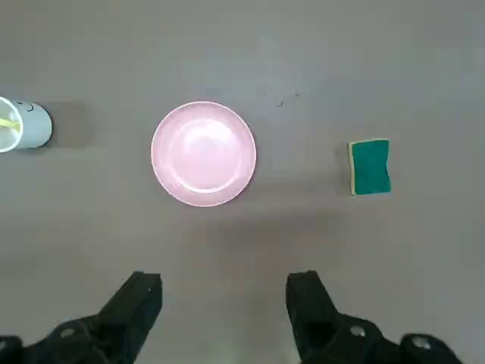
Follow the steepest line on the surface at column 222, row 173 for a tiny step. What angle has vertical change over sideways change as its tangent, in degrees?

1

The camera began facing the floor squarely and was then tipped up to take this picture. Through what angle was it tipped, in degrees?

9

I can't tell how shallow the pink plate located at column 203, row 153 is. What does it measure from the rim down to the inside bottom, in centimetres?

1.8

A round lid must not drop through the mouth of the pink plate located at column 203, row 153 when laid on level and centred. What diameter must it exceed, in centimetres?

18.5

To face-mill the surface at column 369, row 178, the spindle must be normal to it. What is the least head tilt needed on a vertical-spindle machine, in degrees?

3

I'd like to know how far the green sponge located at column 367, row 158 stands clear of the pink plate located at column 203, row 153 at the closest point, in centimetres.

17.5

